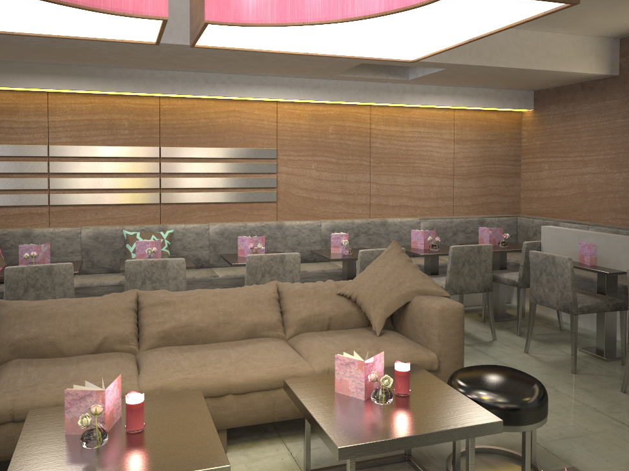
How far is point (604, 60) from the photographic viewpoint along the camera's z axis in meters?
4.95

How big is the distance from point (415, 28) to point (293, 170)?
329cm

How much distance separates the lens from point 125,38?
2.42 metres

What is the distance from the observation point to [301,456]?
278 cm

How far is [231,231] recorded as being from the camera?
5.17 meters

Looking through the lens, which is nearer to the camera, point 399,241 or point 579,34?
point 579,34

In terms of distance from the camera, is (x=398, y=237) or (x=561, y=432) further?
(x=398, y=237)

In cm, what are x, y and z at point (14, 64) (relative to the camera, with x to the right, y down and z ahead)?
(-237, -135, 443)

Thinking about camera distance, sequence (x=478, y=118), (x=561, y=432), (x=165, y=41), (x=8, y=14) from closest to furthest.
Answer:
(x=8, y=14), (x=561, y=432), (x=165, y=41), (x=478, y=118)

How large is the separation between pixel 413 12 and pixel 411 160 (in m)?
3.92

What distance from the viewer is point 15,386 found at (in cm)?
255

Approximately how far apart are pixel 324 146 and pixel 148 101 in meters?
1.69

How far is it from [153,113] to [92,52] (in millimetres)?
996

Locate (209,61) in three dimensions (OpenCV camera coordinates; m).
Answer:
(-0.82, -1.36, 4.39)

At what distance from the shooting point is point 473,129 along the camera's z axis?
6.07 meters

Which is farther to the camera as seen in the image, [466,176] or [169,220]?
[466,176]

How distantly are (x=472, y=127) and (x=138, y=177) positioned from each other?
11.3 ft

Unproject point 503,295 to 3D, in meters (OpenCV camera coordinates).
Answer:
(1.69, 0.53, 5.22)

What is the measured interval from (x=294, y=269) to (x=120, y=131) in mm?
2123

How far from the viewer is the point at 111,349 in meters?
2.99

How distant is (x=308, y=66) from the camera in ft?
15.1

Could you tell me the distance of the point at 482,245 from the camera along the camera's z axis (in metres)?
4.45

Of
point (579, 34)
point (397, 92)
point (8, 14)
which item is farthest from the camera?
point (397, 92)
